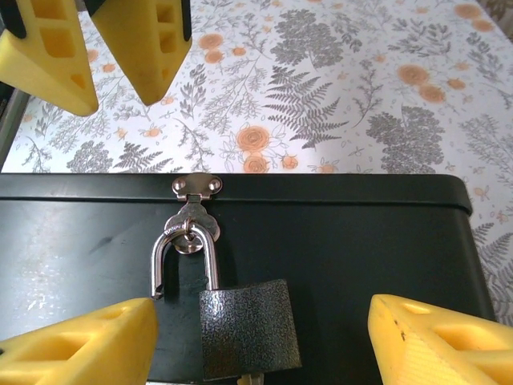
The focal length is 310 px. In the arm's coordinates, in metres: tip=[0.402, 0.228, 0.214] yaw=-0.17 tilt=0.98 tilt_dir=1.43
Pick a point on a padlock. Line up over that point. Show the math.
Padlock: at (247, 326)
Spot straight below the gripper: (263, 313)
Offset right in the picture ≈ -0.006 m
Offset up in the picture ≈ -0.003 m
Picture right, in the arm's axes = (cos(yaw), sin(yaw)) = (cos(-0.17), sin(-0.17)) = (0.986, -0.169)
Picture up, in the arm's axes = (-sin(yaw), cos(yaw)) = (0.169, 0.986)
Move = offset right × picture right + offset up × picture up = -0.006 × (0.986, -0.169) + (-0.003) × (0.169, 0.986) = (-0.006, -0.002) m
New position = tip + move = (0.402, 0.228) + (-0.006, -0.002) = (0.396, 0.226) m
Length of the move = √((-0.006)² + (-0.002)²) = 0.006 m
Lined up to begin with (within 0.02 m)? 0.006 < 0.02, so yes
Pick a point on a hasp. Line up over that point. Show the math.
Hasp: at (195, 186)
Spot straight below the gripper: (263, 313)
Offset right in the picture ≈ -0.030 m
Offset up in the picture ≈ 0.057 m
Picture right, in the arm's axes = (cos(yaw), sin(yaw)) = (cos(-0.17), sin(-0.17)) = (0.986, -0.169)
Picture up, in the arm's axes = (-sin(yaw), cos(yaw)) = (0.169, 0.986)
Move = offset right × picture right + offset up × picture up = -0.030 × (0.986, -0.169) + 0.057 × (0.169, 0.986) = (-0.020, 0.061) m
New position = tip + move = (0.402, 0.228) + (-0.020, 0.061) = (0.382, 0.289) m
Length of the move = √((-0.020)² + 0.061²) = 0.064 m
Lined up to begin with (within 0.02 m)? 0.064 ≥ 0.02, so no
